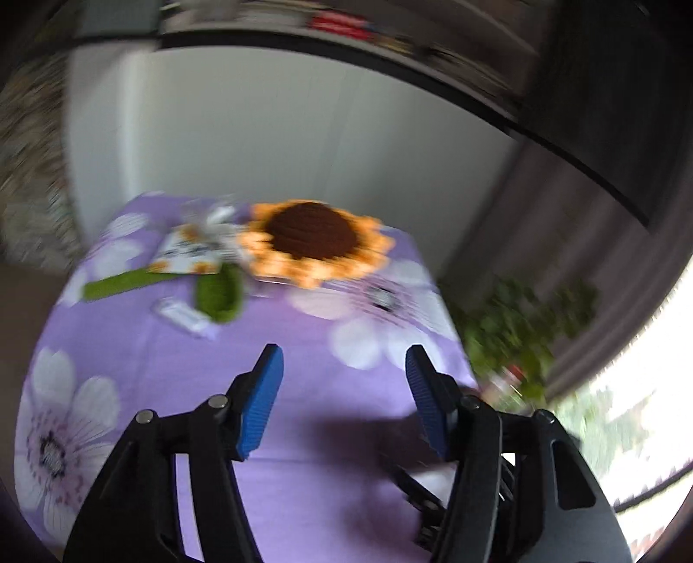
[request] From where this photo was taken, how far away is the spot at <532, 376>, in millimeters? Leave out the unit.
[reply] 521
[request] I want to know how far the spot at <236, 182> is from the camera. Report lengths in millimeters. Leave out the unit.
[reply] 612
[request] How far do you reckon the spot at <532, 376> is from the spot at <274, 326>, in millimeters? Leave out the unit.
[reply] 622
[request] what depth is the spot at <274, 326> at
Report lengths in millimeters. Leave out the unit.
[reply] 296
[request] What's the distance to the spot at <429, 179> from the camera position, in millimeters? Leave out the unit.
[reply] 699
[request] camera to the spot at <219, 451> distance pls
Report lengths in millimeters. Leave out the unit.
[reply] 53
